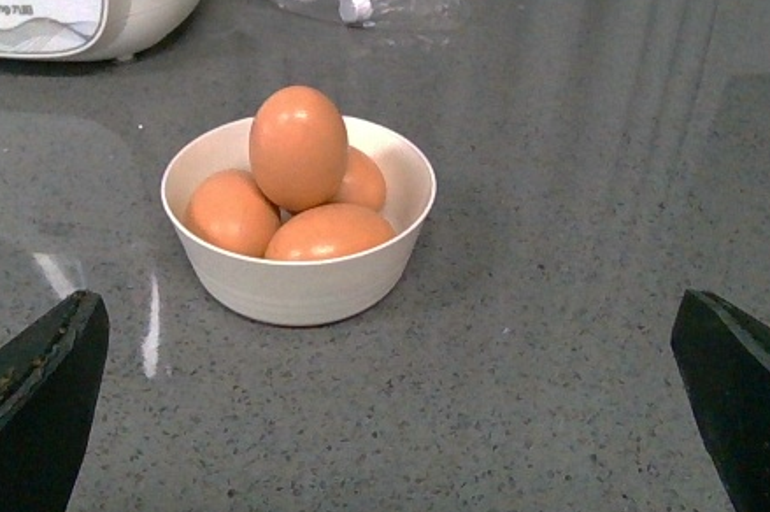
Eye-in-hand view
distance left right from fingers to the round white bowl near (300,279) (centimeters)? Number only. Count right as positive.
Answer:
-1.6
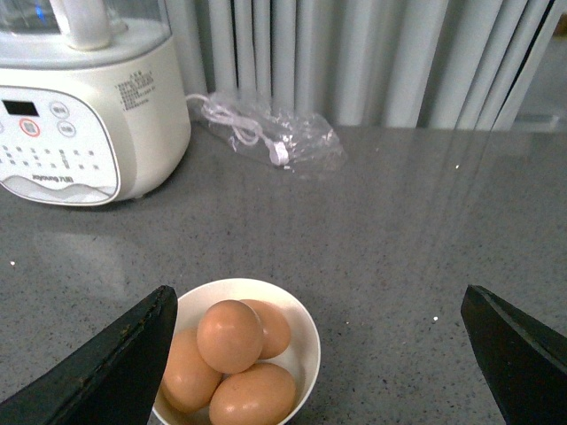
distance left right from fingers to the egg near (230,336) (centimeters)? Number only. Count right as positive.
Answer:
-4.0
